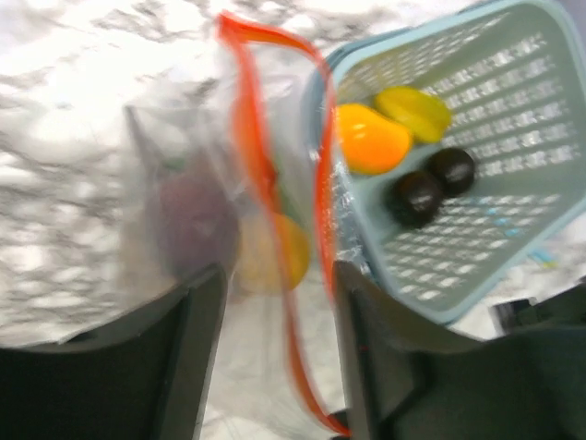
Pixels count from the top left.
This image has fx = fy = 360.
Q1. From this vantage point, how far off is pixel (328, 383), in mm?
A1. 398

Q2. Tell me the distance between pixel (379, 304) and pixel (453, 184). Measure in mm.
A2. 362

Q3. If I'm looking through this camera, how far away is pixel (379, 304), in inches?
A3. 3.8

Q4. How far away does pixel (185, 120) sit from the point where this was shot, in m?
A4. 0.347

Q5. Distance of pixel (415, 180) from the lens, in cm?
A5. 39.4

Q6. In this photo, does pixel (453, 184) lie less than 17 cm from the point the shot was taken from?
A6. no

